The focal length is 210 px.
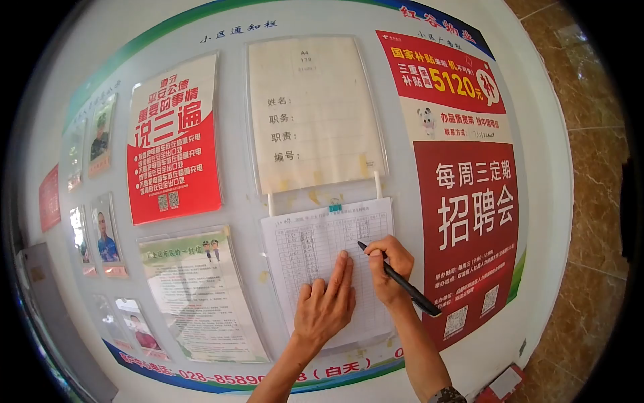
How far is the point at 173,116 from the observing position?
0.264 m

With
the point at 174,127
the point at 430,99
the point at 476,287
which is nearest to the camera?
the point at 174,127

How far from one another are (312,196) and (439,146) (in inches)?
10.66

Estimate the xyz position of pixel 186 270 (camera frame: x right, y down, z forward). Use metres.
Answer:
(-0.237, 0.107, 0.294)

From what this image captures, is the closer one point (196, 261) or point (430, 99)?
point (196, 261)

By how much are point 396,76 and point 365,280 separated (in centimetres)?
39.2

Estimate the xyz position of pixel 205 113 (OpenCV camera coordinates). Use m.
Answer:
(-0.192, -0.159, 0.274)

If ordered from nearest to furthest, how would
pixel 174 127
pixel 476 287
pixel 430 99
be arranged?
pixel 174 127 < pixel 430 99 < pixel 476 287

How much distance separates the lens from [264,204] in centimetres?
31.3

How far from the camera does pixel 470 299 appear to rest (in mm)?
387

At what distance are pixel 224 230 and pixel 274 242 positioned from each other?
83 millimetres

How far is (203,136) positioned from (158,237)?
196 mm

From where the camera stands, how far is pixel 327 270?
1.081ft

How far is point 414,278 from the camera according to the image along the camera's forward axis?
0.361 m

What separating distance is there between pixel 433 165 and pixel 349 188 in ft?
0.589

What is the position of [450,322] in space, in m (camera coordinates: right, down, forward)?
(0.328, 0.285, 0.385)

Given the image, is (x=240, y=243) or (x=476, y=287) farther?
(x=476, y=287)

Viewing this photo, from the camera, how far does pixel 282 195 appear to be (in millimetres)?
315

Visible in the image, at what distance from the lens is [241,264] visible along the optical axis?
31.8 cm

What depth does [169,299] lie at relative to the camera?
0.947ft

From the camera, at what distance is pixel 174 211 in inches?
11.20

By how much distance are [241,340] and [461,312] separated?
521mm

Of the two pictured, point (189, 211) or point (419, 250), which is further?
point (419, 250)
